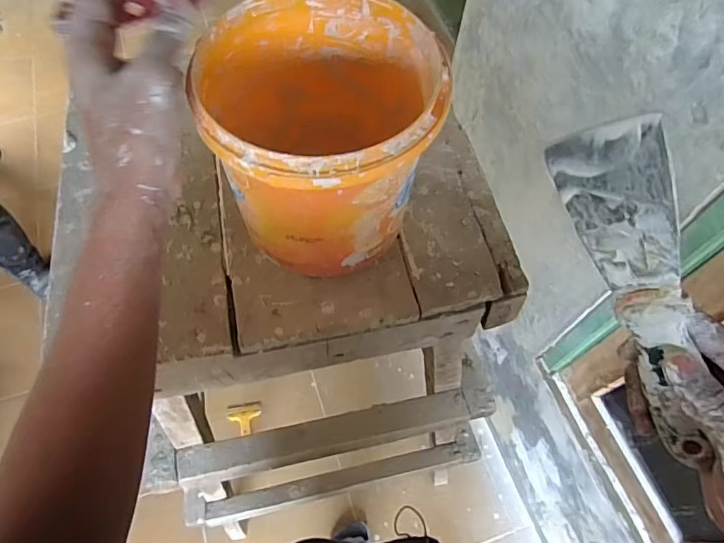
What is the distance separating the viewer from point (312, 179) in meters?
0.280

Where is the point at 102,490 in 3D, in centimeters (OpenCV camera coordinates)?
(-15.1, 12.7, 28.4)

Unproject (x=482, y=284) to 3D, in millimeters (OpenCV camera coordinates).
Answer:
(102, 11, 425)

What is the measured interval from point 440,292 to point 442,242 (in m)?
0.048

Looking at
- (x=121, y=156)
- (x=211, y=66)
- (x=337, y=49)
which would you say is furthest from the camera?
(x=337, y=49)

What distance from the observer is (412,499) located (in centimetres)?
136.9

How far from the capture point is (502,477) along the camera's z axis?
56.19 inches

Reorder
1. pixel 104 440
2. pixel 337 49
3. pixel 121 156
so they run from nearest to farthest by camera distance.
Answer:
pixel 121 156 → pixel 104 440 → pixel 337 49

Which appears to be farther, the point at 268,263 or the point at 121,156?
the point at 268,263

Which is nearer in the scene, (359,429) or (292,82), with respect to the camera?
(292,82)

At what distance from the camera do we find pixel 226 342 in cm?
39.4

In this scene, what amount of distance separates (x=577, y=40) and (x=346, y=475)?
83.4 centimetres

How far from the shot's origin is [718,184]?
1.842 ft

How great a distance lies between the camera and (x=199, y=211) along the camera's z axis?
444 mm

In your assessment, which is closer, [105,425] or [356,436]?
[105,425]

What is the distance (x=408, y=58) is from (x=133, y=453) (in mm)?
329

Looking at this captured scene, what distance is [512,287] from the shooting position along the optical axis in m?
0.435

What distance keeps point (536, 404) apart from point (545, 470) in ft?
0.603

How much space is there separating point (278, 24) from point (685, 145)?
0.493 meters

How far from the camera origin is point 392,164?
28.8 cm

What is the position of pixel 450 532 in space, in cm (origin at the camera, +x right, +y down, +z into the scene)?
(23.7, 70.1, 135.9)

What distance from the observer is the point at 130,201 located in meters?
0.257

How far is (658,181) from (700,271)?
492 millimetres
